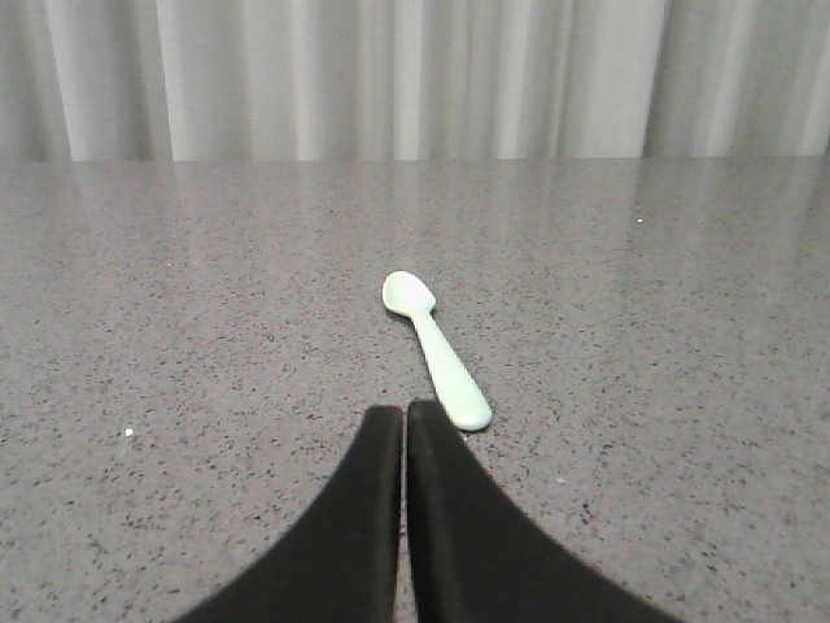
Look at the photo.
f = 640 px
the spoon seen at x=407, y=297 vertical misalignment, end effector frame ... 0.083 m down
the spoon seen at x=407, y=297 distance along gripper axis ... 0.267 m
